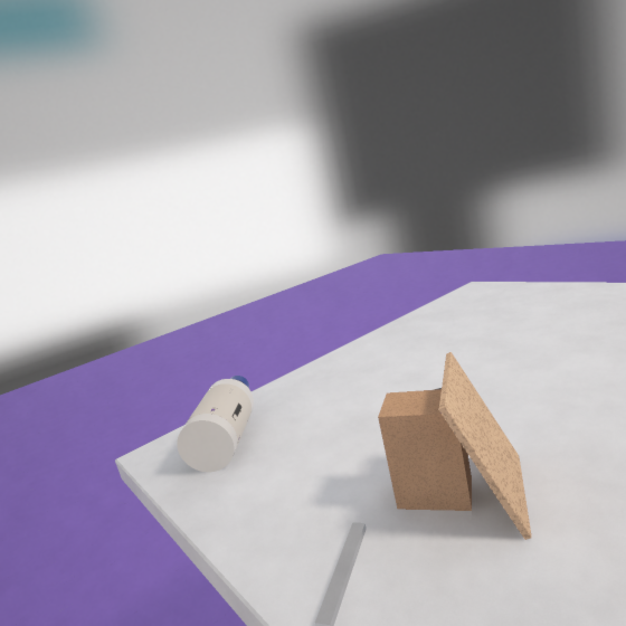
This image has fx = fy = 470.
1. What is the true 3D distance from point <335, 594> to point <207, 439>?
approximately 23 centimetres
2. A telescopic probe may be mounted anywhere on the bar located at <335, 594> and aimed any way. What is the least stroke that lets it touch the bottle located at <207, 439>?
approximately 17 centimetres
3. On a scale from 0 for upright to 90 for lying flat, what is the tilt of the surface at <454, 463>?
approximately 0°
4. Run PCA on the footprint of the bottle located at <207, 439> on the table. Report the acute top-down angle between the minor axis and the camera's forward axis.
approximately 86°
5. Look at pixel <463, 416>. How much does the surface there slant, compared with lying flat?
approximately 68°
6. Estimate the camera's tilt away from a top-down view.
approximately 76°
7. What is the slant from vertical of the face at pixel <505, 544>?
approximately 90°
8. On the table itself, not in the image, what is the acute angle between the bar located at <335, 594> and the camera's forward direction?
approximately 24°
